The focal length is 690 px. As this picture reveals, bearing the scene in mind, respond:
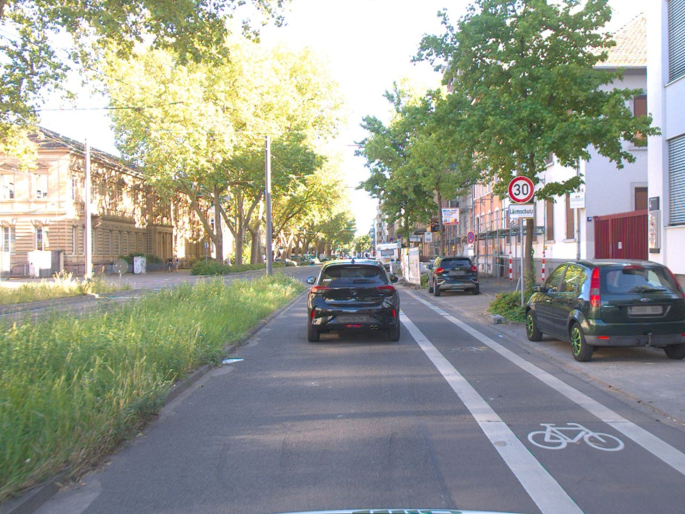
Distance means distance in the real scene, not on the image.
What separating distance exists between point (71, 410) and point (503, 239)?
36.5 metres

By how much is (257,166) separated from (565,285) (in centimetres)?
5547

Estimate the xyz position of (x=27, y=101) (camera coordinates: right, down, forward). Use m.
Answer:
(-12.35, -5.82, 27.59)

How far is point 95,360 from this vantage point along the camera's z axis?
657 cm

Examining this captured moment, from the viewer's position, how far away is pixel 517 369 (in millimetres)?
9377

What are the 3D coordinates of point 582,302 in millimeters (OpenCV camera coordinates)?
(3533, 633, 10071)

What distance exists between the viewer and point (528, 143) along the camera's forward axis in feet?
49.5

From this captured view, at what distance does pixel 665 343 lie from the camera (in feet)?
32.2

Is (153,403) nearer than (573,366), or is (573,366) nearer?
(153,403)

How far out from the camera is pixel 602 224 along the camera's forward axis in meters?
24.6

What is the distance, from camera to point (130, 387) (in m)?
6.22

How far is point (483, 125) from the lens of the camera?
15.8m

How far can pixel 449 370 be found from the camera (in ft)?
30.5

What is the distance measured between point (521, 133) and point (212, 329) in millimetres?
8412

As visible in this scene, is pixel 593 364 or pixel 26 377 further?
pixel 593 364

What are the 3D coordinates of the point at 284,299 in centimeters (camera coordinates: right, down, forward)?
(-186, 128, 2219)

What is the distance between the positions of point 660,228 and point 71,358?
1682 centimetres

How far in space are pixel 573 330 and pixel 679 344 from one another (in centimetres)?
153

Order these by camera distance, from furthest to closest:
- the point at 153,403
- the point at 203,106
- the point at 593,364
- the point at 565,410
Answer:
the point at 203,106, the point at 593,364, the point at 565,410, the point at 153,403

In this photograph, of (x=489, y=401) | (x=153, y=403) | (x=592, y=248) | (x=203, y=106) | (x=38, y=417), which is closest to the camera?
(x=38, y=417)

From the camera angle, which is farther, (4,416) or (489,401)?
(489,401)

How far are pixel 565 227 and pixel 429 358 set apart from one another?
1930cm

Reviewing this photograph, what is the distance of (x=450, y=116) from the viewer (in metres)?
15.8
